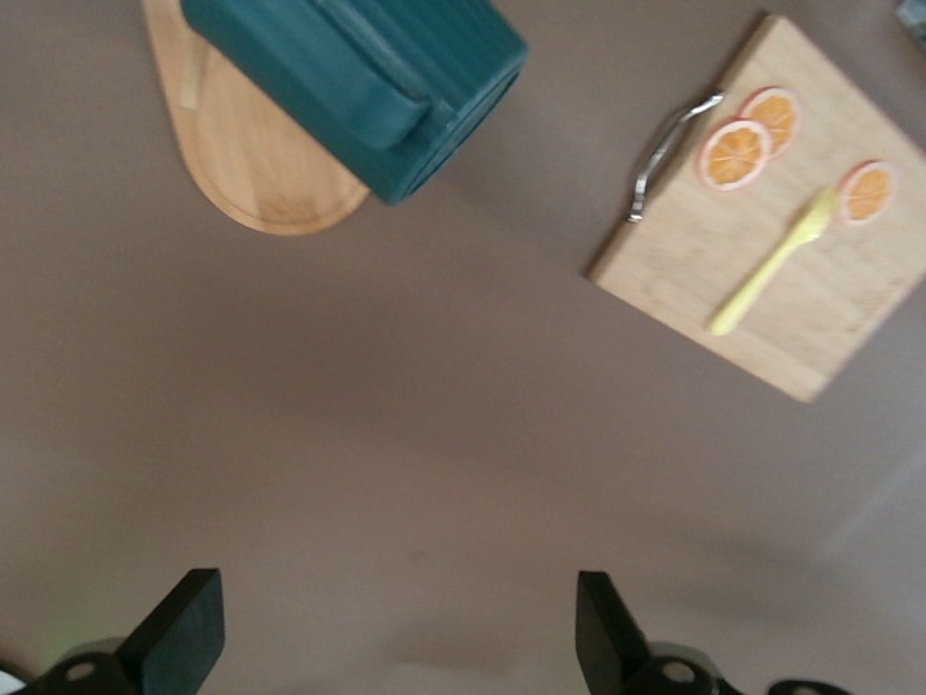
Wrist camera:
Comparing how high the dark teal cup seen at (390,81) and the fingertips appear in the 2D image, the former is higher.
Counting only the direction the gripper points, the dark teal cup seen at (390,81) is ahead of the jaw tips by 3 cm.
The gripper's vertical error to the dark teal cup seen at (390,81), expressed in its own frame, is 15 cm up.
